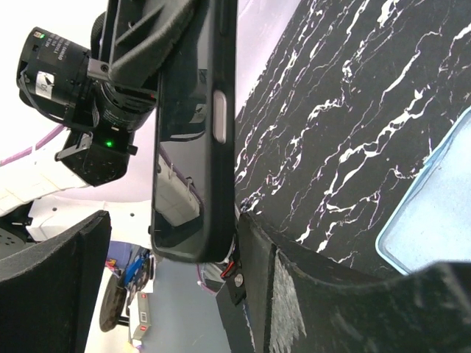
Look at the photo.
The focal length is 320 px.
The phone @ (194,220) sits 2.7 cm from the gripper's fingertips.
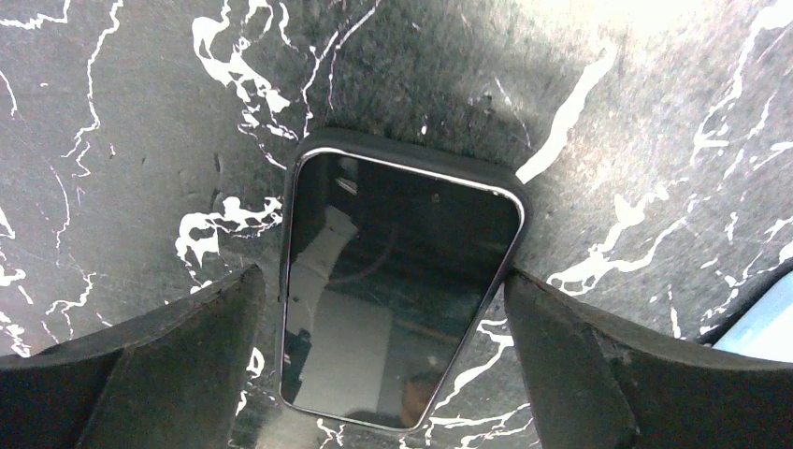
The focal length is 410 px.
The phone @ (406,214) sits 3.4 cm from the gripper's fingertips.
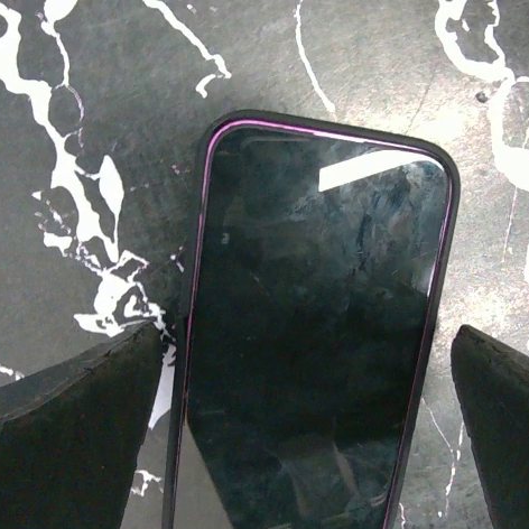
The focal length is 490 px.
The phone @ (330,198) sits 4.1 cm from the gripper's fingertips.
